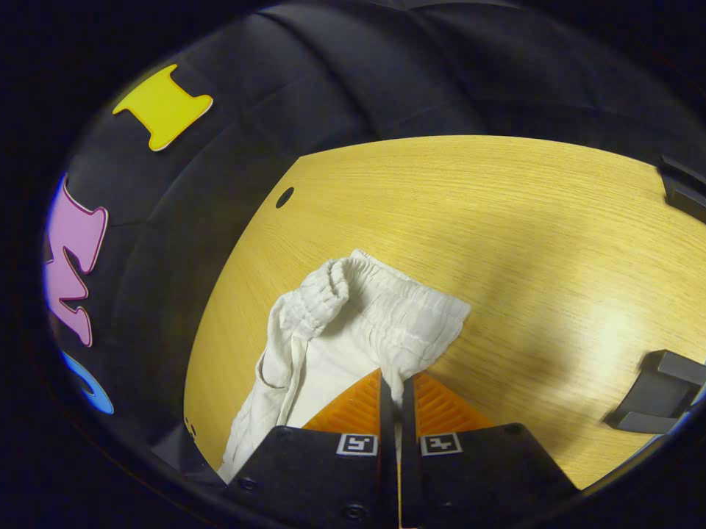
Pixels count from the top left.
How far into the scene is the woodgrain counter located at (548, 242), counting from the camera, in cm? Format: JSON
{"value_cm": 11.1}
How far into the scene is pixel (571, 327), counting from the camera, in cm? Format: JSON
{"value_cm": 8.2}
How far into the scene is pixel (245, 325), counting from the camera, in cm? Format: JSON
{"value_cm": 32.0}
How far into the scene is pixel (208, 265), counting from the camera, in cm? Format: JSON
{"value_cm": 53.2}
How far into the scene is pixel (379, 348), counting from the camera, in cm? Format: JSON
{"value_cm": 14.2}
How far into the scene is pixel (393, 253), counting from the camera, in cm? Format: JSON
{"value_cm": 19.6}
